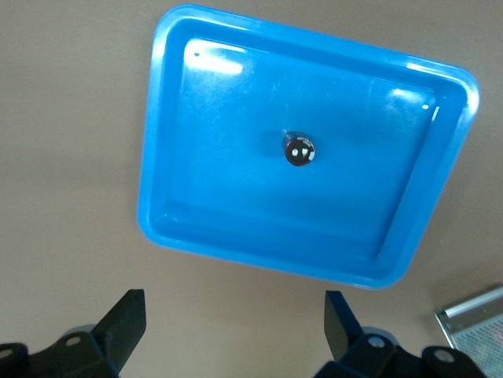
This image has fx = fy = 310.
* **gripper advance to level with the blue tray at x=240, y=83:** 18 centimeters
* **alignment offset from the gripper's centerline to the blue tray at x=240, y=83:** left: 1 centimeter, then up: 17 centimeters
